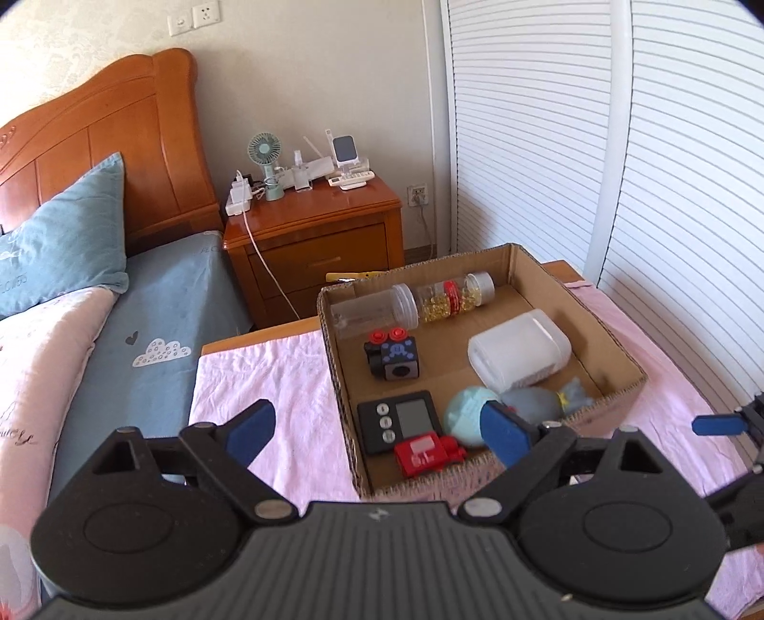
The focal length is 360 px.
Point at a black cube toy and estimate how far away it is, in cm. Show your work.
Pixel: (391, 354)
Opposite edges: (367, 358), (417, 351)
Span in the image = sqrt((417 - 367)**2 + (358 - 351)**2) = 50 px
Physical span ~ 5.0 cm
Distance = focal length * physical span / span in the image = 360 * 5.0 / 50 = 36.0 cm
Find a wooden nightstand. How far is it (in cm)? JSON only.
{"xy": [319, 231], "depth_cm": 88.9}
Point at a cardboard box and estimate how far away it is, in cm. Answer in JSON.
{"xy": [611, 377], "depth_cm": 28.2}
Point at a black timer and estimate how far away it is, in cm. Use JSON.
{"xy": [391, 420], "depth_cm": 30.4}
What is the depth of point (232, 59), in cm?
83.1
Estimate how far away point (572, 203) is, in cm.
70.2
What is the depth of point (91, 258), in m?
0.673
